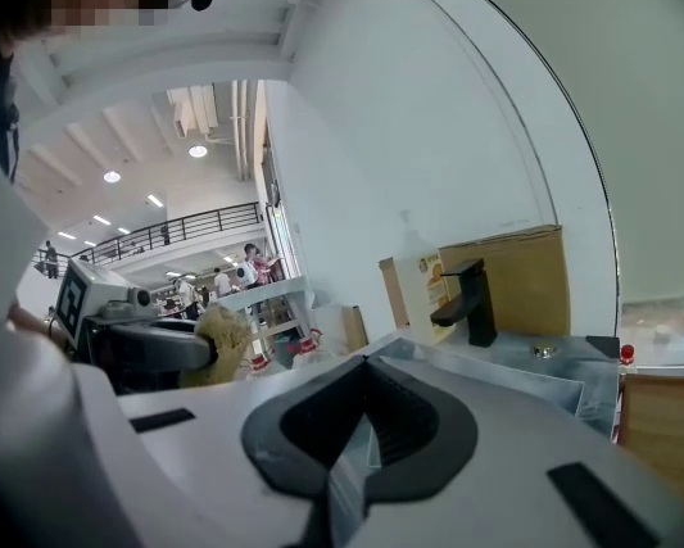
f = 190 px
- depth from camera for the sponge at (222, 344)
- approximately 139 millimeters
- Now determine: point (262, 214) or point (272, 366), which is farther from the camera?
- point (262, 214)
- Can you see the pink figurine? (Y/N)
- N
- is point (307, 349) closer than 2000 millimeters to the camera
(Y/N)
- Y
